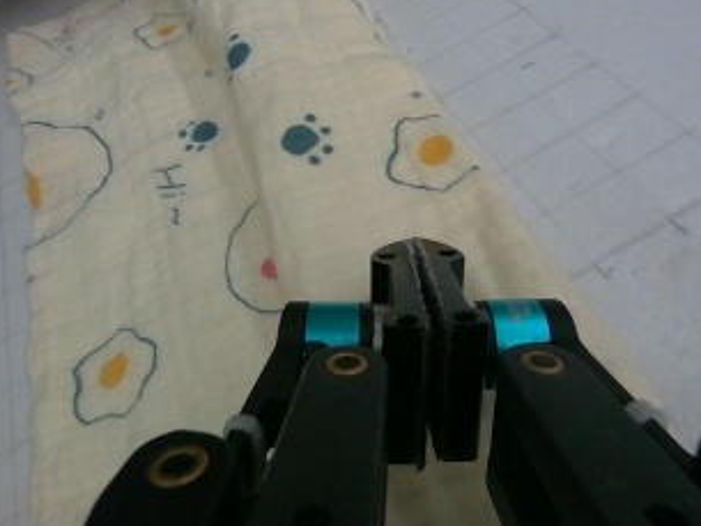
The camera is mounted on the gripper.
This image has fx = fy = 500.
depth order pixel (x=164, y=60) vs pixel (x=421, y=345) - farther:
Pixel (x=164, y=60).
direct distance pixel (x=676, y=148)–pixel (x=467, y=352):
108 mm.
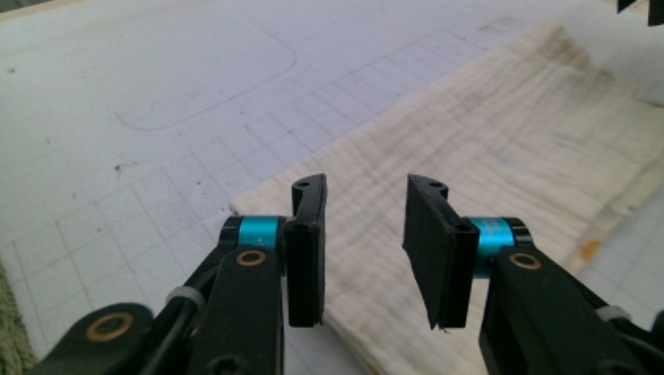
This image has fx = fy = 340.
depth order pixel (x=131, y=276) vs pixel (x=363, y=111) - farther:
Pixel (x=363, y=111).
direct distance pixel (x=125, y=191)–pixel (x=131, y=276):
55 mm.
